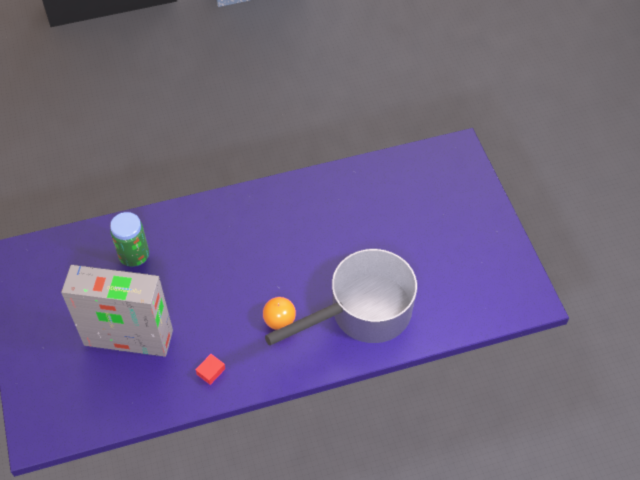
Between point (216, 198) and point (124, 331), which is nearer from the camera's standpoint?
point (124, 331)

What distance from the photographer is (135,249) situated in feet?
6.711

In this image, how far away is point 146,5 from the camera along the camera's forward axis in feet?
12.482

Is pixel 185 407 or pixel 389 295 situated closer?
pixel 185 407

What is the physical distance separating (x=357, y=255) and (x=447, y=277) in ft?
0.697

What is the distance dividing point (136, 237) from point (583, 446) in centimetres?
150.4

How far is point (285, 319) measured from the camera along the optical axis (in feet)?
6.463

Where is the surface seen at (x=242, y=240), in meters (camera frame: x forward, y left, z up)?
(2.136, 0.169, -0.001)

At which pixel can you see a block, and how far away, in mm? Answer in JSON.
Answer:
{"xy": [210, 369], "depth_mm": 1938}

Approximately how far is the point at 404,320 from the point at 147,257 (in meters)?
0.571

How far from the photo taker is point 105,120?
3.497m

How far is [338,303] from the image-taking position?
1938mm

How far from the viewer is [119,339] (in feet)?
6.379

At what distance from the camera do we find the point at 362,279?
2075 mm

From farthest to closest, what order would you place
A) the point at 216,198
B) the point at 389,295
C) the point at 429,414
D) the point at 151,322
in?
the point at 429,414 → the point at 216,198 → the point at 389,295 → the point at 151,322

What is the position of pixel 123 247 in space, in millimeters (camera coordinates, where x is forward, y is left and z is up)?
(2032, 408, -16)

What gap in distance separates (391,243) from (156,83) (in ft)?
5.739

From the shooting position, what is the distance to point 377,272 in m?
2.072

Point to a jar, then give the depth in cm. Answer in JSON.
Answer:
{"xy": [129, 239], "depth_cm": 201.6}
